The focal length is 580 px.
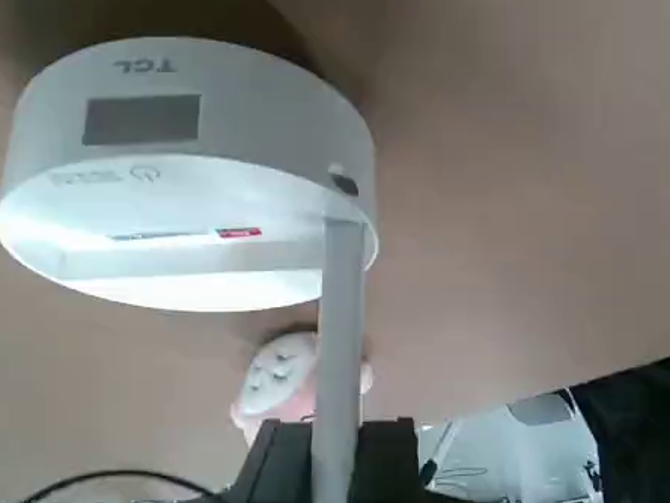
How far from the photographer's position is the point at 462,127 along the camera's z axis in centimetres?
22.4

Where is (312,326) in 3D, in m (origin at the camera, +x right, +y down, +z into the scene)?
(-0.014, 0.047, 0.367)

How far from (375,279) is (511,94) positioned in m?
0.139

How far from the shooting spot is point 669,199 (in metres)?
0.266

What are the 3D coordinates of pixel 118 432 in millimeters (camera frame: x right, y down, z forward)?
(-199, 167, 545)

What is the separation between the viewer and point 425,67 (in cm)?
19.9

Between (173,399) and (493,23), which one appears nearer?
(493,23)

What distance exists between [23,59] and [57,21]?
0.070 ft

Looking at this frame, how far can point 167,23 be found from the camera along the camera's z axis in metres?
0.183

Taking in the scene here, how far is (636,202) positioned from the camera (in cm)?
26.7

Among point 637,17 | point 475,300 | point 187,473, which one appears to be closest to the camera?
point 637,17

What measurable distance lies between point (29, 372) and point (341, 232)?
0.341 m

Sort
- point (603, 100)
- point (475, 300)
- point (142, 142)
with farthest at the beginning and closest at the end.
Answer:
1. point (475, 300)
2. point (603, 100)
3. point (142, 142)

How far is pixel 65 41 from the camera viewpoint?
18.8 cm

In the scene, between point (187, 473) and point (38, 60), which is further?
point (187, 473)

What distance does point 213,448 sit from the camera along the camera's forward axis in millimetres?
602

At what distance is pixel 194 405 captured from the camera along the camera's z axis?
0.488 meters

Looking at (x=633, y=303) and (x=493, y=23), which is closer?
(x=493, y=23)

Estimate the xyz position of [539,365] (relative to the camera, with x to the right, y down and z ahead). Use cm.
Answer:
(16.1, 8.9, 44.5)

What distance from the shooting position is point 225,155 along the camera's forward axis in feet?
0.449

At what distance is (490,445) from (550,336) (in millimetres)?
3665

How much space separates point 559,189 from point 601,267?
8.7 cm

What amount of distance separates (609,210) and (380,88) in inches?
5.46
